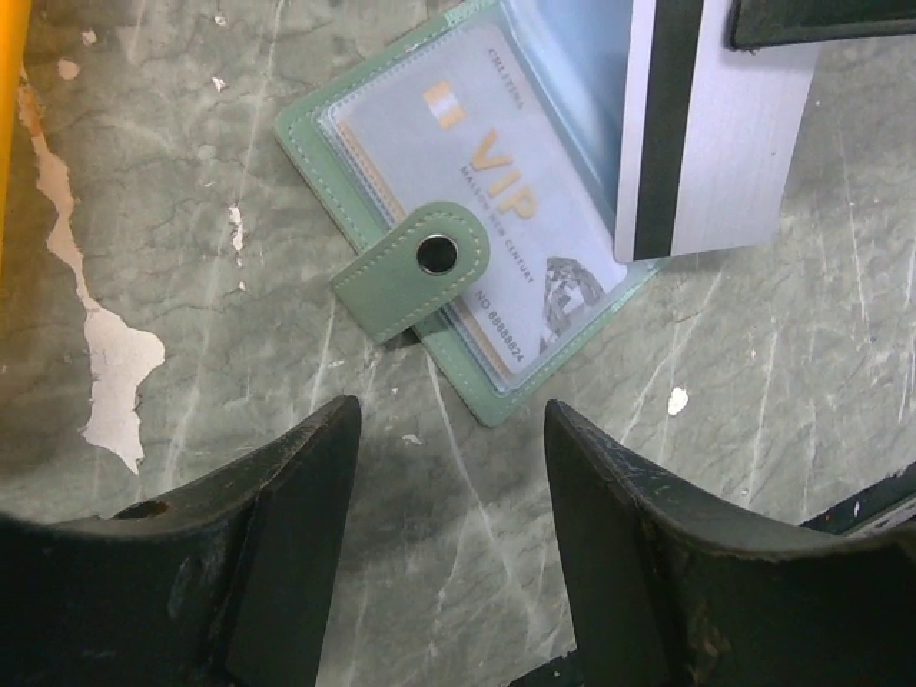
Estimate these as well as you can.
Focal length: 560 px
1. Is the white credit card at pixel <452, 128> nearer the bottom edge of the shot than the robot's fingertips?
No
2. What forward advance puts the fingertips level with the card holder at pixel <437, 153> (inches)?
Approx. 2.2 inches
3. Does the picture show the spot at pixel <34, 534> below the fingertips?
Yes
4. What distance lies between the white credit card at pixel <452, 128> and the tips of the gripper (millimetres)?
Approx. 79 millimetres
